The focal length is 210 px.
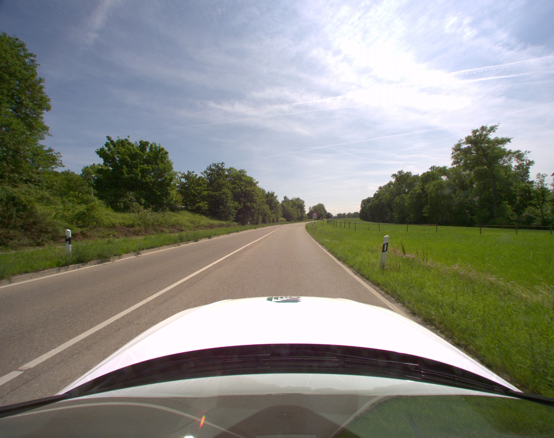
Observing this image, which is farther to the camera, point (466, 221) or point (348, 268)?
point (466, 221)

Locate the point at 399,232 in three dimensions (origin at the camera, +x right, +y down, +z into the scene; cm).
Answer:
(1436, 170, 2502)

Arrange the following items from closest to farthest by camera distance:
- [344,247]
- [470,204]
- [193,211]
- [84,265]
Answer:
[84,265]
[344,247]
[193,211]
[470,204]

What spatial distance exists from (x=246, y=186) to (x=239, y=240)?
102ft

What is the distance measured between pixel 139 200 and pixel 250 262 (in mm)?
20392

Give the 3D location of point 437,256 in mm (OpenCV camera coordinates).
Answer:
(7530, 1822, 9986)

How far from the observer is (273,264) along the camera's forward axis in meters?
6.91

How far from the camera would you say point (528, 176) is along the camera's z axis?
226ft

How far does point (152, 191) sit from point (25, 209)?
15.9 metres

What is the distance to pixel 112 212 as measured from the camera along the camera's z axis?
60.0ft

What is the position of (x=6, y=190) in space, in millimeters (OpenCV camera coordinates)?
(-12112, -1175, 9156)

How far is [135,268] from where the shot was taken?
6.22 metres

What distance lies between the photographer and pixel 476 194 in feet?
242

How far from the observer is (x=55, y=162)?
39.6ft

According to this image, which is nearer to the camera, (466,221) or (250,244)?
(250,244)

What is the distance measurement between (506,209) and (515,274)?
83618 mm

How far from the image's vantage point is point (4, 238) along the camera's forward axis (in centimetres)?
876

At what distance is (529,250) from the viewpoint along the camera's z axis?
11.3 meters

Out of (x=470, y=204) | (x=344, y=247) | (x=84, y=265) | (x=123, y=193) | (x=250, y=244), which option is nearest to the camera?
(x=84, y=265)

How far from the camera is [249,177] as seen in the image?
45.8 m

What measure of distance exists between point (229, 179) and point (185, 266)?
3984cm

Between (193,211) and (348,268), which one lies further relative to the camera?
(193,211)

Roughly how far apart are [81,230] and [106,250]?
738 centimetres
